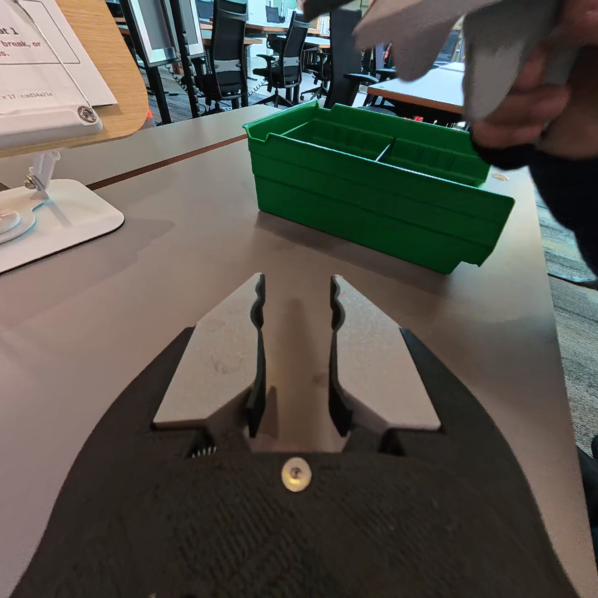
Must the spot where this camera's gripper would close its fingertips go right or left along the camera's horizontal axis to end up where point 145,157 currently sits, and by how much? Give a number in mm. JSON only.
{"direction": "left", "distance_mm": 269}

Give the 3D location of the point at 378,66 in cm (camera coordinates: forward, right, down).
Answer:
(224.7, 71.0, -208.5)

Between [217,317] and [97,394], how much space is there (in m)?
0.14

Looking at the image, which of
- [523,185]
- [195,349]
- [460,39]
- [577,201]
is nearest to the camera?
[195,349]

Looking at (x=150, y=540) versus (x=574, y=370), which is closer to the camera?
(x=150, y=540)

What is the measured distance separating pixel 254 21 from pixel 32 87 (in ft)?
22.83

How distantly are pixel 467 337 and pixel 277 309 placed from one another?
18.4cm

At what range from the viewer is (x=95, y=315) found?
217mm

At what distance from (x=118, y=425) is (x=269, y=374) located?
0.457 ft

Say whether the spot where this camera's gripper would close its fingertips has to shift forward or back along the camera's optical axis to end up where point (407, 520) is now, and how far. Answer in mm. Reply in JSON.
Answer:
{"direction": "back", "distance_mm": 109}

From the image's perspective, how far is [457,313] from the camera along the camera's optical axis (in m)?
0.26

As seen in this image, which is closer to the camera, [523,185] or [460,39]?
[523,185]

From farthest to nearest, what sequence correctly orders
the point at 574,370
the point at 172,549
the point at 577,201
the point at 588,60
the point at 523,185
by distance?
the point at 574,370
the point at 523,185
the point at 577,201
the point at 588,60
the point at 172,549

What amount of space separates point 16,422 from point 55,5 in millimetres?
316

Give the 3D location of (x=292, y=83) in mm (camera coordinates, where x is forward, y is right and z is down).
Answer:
(3251, -87, -2791)

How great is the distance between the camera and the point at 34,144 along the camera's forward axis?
0.637ft

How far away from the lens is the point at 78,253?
266 mm

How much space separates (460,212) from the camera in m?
0.24

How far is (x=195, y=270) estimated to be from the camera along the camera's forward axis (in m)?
0.27

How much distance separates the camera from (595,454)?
0.88 m

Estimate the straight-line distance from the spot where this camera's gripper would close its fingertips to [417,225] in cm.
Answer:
18.5

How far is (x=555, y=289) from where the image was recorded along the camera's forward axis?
1514 millimetres

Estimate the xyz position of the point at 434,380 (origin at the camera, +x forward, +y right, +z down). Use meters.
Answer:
(0.073, 0.040, 0.024)

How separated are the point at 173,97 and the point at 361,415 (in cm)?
509.4

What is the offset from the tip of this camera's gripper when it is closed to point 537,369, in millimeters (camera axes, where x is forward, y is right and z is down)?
(69, 212, 77)

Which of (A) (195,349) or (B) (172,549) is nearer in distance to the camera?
(B) (172,549)

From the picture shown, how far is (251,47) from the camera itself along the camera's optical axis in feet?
13.37
